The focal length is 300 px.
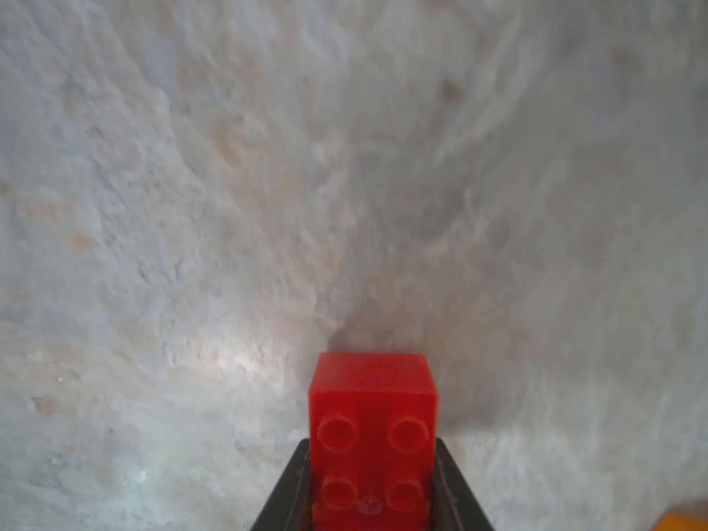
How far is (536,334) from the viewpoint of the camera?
8.9 centimetres

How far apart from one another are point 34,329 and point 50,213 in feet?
0.123

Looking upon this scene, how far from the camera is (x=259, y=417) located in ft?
0.335

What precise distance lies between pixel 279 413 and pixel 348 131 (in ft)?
0.282

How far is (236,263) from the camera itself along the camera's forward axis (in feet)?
0.292

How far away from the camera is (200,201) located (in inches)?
3.35

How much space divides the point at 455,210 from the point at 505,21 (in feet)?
0.135

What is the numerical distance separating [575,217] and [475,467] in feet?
0.281

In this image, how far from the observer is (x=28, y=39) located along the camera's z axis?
0.256 feet

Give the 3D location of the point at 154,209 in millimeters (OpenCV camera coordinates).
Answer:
(-55, -14, 87)

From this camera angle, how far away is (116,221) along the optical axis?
0.088 metres

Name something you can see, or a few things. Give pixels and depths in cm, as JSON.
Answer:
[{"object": "red brick", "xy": [372, 437], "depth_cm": 7.1}]

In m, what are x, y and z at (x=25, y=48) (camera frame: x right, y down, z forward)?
(-0.079, -0.049, 0.078)

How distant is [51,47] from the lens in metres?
0.078

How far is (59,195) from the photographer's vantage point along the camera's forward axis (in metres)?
0.087

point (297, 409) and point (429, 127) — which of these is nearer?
point (429, 127)

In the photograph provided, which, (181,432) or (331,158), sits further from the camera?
(181,432)

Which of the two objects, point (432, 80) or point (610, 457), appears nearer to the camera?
point (432, 80)
